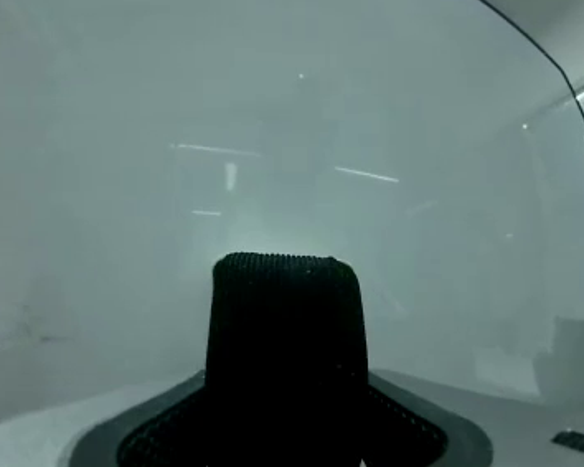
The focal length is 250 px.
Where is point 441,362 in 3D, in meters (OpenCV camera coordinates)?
(0.086, 0.072, 0.120)

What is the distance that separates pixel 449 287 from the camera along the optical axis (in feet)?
0.426

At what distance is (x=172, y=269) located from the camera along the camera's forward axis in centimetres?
9.7

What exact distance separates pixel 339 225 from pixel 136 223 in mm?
93

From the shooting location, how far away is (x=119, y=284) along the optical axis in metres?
0.090

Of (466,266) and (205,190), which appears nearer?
(205,190)

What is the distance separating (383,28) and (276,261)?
20.7 centimetres

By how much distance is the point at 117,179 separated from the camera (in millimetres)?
98

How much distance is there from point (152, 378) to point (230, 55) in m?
0.170

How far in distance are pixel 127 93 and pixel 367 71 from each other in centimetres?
14.4

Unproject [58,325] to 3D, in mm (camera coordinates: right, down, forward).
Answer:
(-102, 39, 79)

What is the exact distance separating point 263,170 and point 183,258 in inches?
2.11

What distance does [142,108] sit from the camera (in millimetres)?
107

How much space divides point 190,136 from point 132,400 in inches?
4.82

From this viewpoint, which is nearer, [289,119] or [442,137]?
[289,119]

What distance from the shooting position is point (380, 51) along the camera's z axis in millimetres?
157

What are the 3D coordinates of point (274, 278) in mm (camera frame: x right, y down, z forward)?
(-7, 17, 94)

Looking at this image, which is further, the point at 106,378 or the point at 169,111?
the point at 169,111

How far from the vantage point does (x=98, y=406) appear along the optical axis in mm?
76

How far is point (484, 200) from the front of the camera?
15.3 cm

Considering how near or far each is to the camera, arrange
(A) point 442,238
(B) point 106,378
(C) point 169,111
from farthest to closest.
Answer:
(A) point 442,238 > (C) point 169,111 > (B) point 106,378

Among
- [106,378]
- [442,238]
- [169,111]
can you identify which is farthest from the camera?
[442,238]

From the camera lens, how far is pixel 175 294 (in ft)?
0.313
